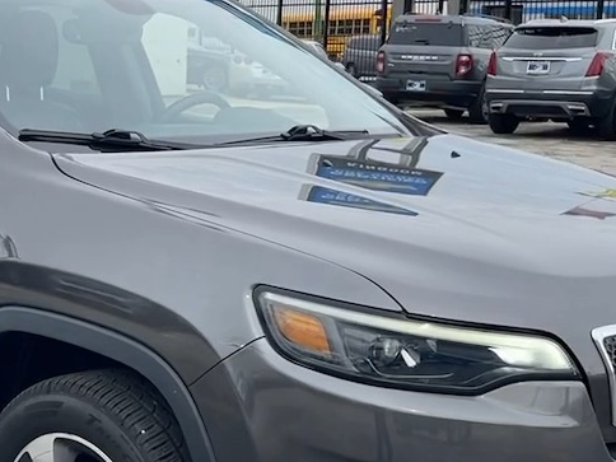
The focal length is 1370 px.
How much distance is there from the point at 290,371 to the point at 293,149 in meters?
1.19

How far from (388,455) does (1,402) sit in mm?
1128

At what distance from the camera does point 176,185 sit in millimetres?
3069

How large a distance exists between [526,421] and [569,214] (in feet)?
2.53

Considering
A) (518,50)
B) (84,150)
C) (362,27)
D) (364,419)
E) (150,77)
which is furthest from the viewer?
(362,27)

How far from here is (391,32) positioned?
22830 mm

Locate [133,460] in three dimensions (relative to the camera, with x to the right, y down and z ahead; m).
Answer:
(-0.36, 0.47, 2.78)

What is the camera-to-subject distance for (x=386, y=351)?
2.62m

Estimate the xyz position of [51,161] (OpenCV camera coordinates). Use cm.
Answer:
(-60, -17, 319)

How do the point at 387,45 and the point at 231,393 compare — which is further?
the point at 387,45

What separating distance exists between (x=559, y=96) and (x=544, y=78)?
0.32 m

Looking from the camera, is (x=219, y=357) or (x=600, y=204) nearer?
(x=219, y=357)

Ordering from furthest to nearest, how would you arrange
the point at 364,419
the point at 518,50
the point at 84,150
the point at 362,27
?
the point at 362,27 > the point at 518,50 > the point at 84,150 > the point at 364,419

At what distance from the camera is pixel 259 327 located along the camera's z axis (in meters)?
2.65

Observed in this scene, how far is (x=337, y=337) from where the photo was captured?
8.59 feet

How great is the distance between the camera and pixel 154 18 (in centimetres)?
420

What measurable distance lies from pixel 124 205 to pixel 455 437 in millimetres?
888

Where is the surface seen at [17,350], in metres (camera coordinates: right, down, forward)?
(-0.69, 0.28, 3.19)

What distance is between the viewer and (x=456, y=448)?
2584 mm

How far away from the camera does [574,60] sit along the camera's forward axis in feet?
62.1

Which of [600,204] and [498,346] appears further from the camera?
[600,204]

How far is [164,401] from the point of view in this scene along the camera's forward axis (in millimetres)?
2827

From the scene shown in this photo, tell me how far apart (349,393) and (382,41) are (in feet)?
75.8
